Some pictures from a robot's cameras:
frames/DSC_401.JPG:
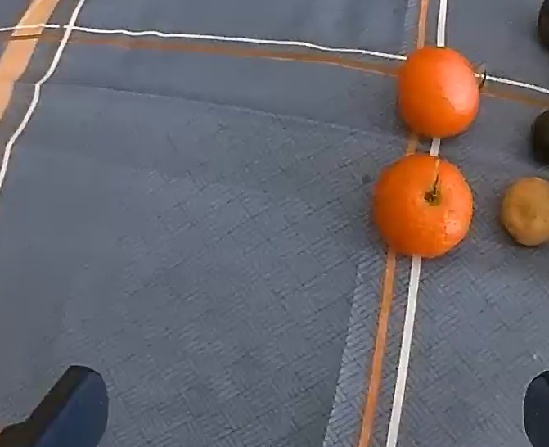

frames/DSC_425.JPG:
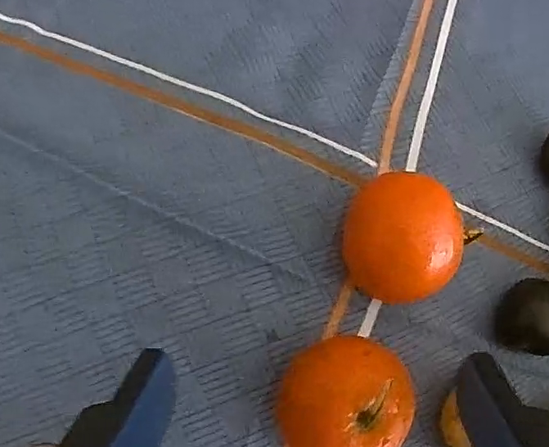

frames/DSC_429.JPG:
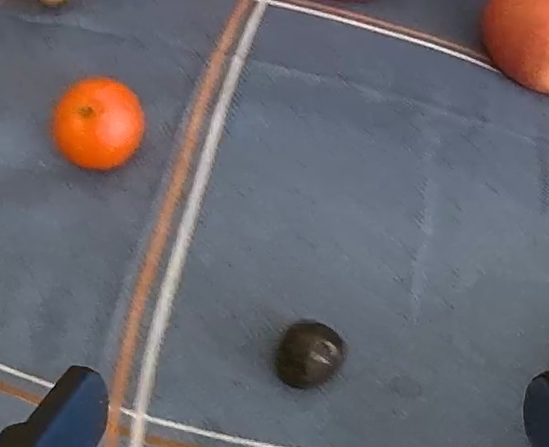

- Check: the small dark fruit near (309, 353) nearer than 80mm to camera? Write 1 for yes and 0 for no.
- 0
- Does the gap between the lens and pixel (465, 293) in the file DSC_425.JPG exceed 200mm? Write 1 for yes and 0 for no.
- 0
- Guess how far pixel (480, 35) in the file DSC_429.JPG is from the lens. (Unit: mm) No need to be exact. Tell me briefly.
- Around 276mm.
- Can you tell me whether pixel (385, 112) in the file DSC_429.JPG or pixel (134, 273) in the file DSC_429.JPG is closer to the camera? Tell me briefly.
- It's pixel (134, 273) in the file DSC_429.JPG.
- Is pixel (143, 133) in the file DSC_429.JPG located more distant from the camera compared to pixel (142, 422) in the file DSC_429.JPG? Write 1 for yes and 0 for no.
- 1
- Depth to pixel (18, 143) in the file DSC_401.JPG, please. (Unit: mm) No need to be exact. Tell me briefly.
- The depth is 228mm.
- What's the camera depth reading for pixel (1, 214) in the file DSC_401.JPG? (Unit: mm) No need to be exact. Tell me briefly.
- 216mm, roughly.
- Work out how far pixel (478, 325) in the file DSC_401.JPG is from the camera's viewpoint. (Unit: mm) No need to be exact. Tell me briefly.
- The camera is 168mm from pixel (478, 325) in the file DSC_401.JPG.
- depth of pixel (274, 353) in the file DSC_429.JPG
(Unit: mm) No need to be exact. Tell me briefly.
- About 188mm.
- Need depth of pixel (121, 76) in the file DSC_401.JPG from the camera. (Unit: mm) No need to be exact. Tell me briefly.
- About 230mm from the camera.
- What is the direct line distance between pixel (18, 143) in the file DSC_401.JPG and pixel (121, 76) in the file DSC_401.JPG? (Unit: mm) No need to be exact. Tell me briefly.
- Best guess: 63mm.
